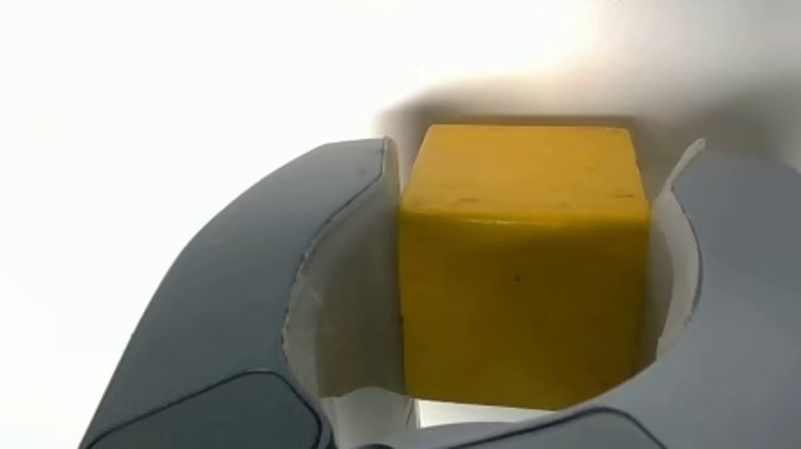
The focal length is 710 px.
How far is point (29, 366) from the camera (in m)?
0.226
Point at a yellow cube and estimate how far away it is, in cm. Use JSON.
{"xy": [522, 219], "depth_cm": 11.2}
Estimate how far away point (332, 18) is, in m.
0.153
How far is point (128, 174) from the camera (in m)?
0.184
